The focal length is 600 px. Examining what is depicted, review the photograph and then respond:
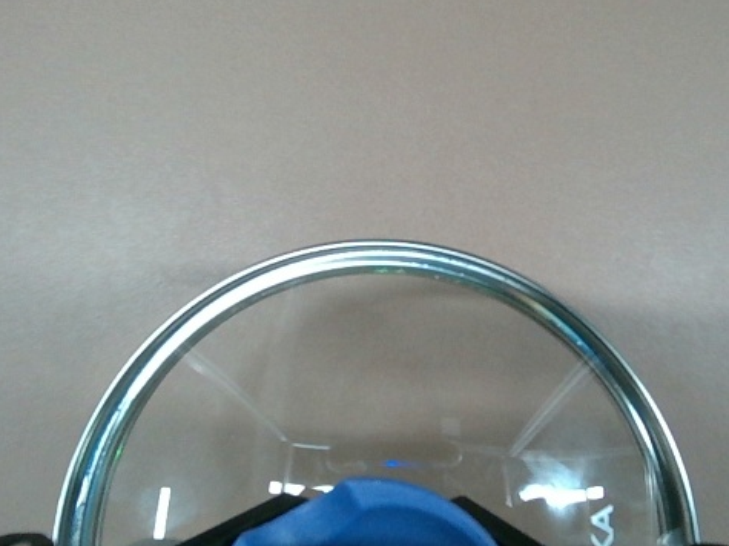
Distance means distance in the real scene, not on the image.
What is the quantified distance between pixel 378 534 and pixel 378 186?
17.4 centimetres

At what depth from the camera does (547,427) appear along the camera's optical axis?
0.248m

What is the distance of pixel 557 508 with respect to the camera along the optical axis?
24.2 cm

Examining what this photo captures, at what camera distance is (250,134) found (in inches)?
10.41

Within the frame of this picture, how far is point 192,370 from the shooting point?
25.5 cm

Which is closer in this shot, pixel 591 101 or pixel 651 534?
pixel 651 534

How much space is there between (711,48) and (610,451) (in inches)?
7.55

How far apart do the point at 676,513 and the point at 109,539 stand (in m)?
0.171

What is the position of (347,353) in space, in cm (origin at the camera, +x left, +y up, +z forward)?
(0.7, -3.4, 25.5)

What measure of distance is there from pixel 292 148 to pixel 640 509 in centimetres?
20.9

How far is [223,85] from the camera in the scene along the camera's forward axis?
26.5 cm

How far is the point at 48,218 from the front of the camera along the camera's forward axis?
26.3 centimetres

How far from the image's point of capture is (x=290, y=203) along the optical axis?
0.863ft

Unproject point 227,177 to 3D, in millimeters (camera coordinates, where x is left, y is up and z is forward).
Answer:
(58, 41, 263)

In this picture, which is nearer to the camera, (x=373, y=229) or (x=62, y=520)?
(x=62, y=520)

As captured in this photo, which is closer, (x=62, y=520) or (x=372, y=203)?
(x=62, y=520)

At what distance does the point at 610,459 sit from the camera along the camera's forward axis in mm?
242
